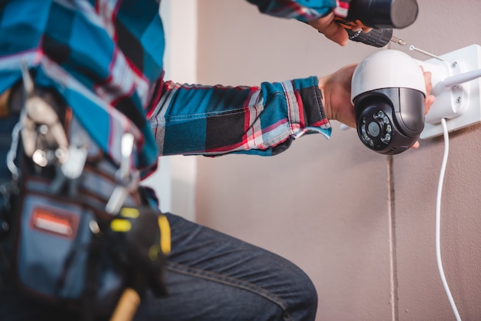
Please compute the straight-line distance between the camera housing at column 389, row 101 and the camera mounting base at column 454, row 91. 0.16 meters.
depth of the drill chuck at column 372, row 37 1.24 meters.
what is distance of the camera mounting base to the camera 1.32 meters.
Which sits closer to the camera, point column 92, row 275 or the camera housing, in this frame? Point column 92, row 275.
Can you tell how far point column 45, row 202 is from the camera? 0.89 meters.
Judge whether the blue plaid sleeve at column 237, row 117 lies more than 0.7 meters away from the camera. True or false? True.
